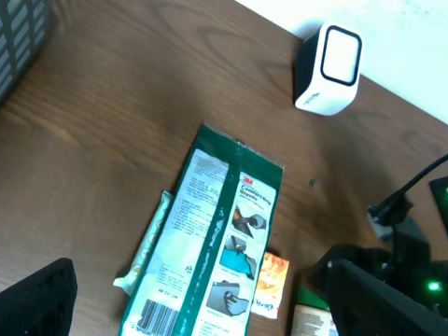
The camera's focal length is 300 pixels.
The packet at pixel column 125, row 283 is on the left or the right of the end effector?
Left.

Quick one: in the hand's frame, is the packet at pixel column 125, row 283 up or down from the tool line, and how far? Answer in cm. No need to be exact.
Down 20 centimetres.

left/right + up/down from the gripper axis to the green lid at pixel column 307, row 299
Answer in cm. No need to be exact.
Right 14 centimetres / down 25 centimetres.

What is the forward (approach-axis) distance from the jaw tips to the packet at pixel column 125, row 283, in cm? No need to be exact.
18 centimetres.

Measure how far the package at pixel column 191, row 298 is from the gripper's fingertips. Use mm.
254 millimetres.

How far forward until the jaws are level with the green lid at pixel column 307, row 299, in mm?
201 millimetres.

